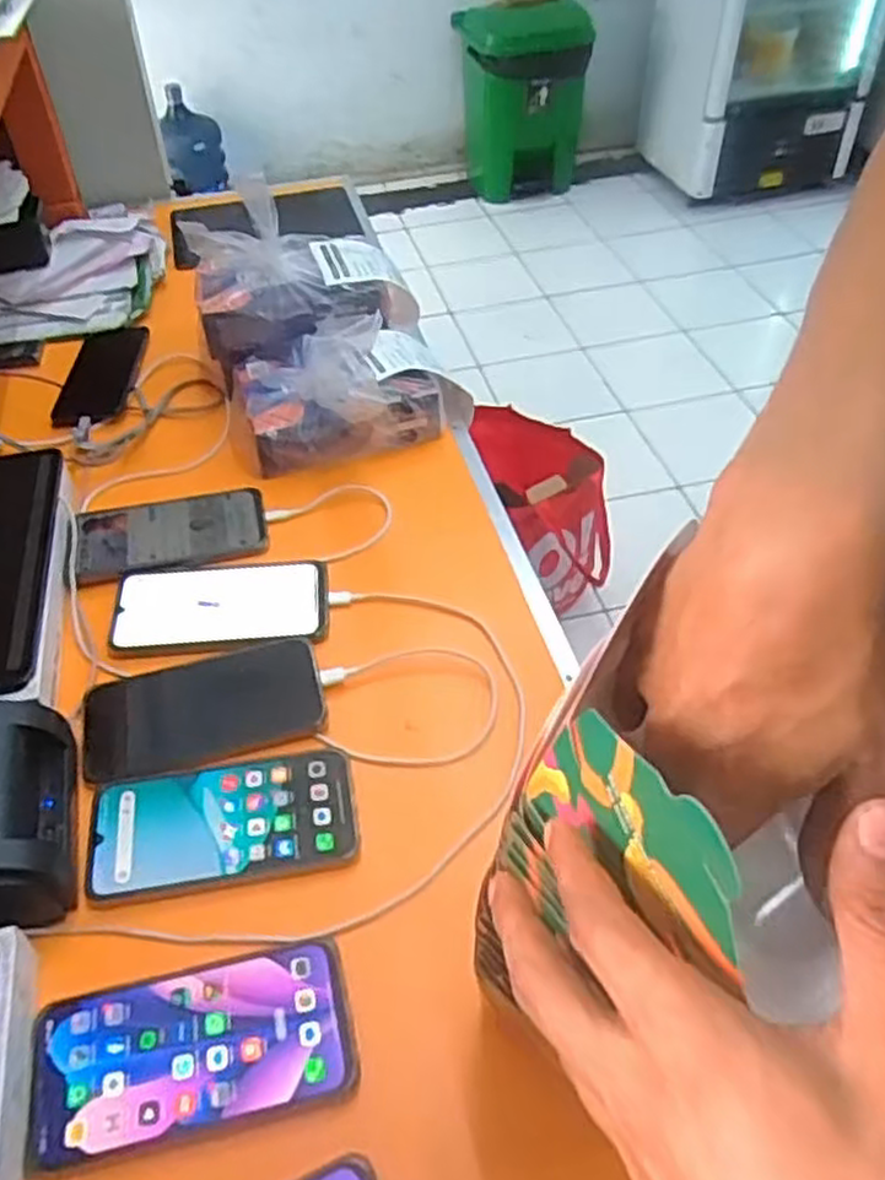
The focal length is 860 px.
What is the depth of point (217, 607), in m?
0.683
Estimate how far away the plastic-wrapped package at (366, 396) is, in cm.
81.7
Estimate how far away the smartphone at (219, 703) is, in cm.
61.8
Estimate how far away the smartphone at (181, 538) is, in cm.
74.7
